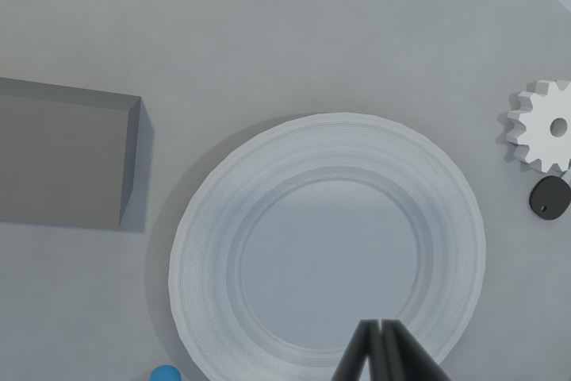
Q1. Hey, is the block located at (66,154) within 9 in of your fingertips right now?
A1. yes

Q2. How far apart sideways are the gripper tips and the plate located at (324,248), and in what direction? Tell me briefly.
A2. Best guess: 0.4 in to the left.

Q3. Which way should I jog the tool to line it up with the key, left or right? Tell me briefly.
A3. Right, that's it.

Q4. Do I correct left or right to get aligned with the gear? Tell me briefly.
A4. Right, as far as I can tell.

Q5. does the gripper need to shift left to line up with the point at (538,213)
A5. no

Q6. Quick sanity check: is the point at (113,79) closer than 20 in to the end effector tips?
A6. yes

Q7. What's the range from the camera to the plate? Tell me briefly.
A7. About 13.4 in from the camera.

